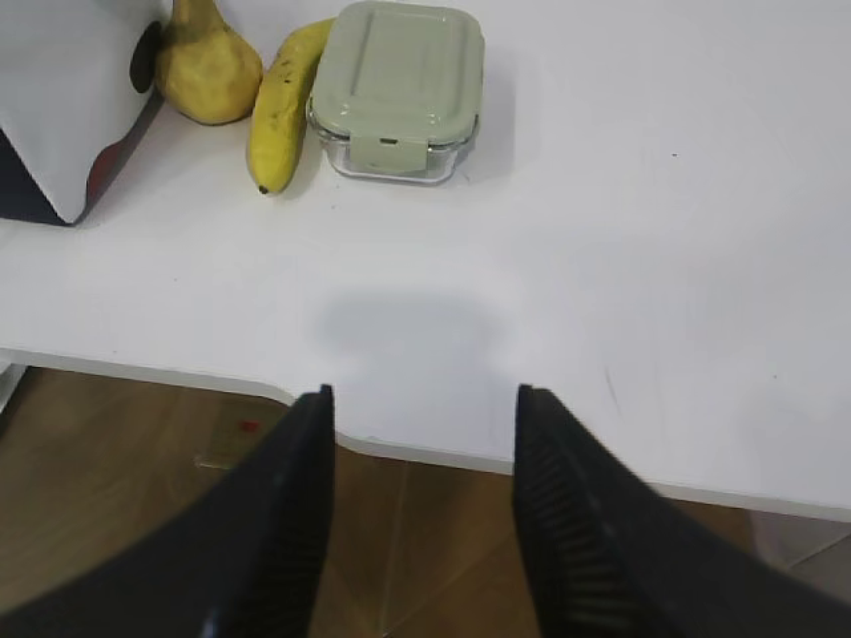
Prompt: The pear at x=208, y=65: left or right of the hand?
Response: Left

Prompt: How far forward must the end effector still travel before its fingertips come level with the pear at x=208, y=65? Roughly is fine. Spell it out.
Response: Thirty-five centimetres

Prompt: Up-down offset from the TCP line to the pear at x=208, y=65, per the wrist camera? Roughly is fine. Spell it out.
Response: Three centimetres up

